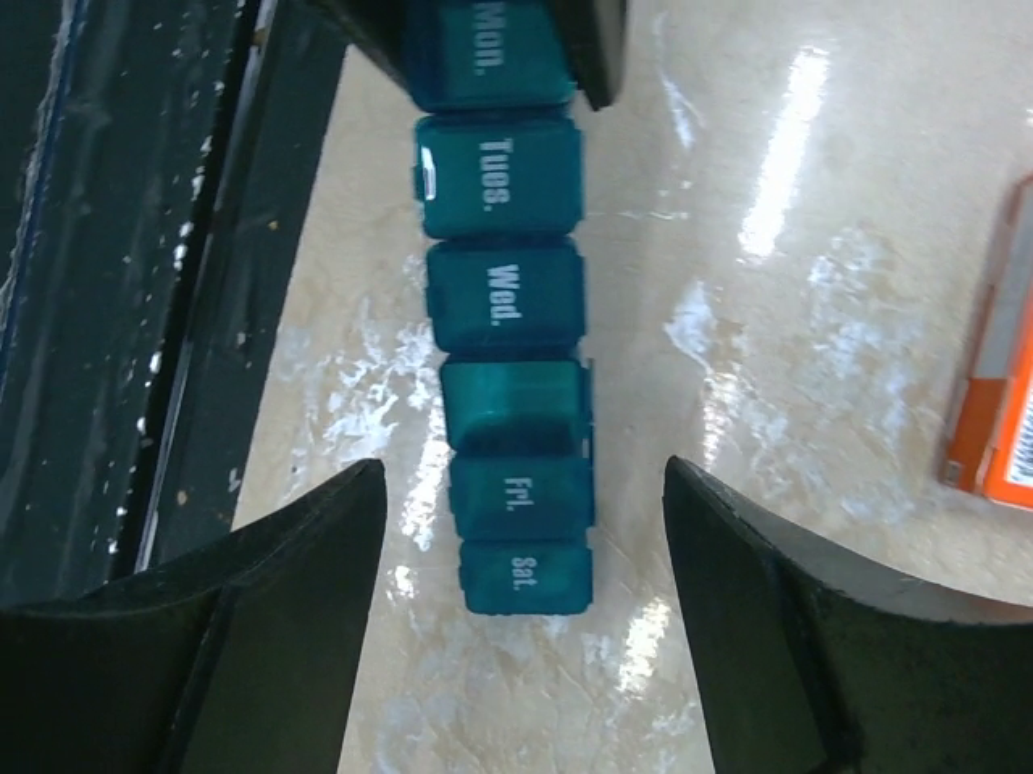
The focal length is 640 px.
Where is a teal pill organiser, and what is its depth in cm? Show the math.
Location: (496, 173)
Endpoints: (415, 177), (579, 172)
Size in pixels = sqrt((579 - 415)^2 + (177 - 172)^2) = 164 px
Real size: about 3.9 cm
Distance from the camera = focal length * real size / size in pixels = 640 * 3.9 / 164 = 15.2 cm
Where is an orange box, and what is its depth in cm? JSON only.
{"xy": [988, 463], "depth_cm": 17.6}
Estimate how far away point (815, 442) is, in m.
0.20
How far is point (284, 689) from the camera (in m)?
0.09
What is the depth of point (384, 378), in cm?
22.3
